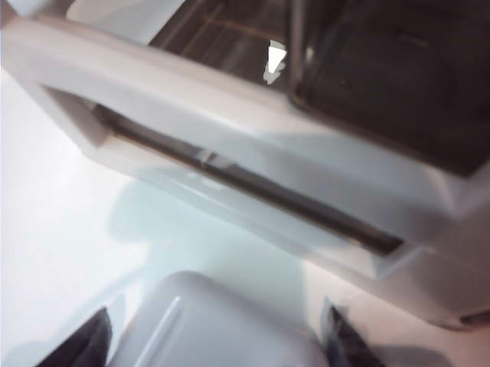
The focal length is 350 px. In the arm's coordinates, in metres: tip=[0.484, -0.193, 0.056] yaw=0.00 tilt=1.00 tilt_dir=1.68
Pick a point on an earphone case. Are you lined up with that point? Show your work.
Earphone case: pixel (222, 325)
Spot straight below the gripper: (228, 328)
Error right in the picture: about -0.002 m
Error up in the picture: about 0.001 m
Picture right, in the arm's axes = (cos(yaw), sin(yaw)) = (cos(0.00), sin(0.00)) = (1.000, 0.000)
Picture up, in the arm's axes = (-sin(yaw), cos(yaw)) = (0.000, 1.000)
Move = error right * picture right + error up * picture up = -0.002 * (1.000, 0.000) + 0.001 * (0.000, 1.000) = (-0.002, 0.001) m
Target = tip + move = (0.484, -0.193) + (-0.002, 0.001) = (0.482, -0.192) m
Length of the move = sqrt((-0.002)^2 + 0.001^2) = 0.002 m
Lined up (within 0.02 m)? 0.002 < 0.02, so yes
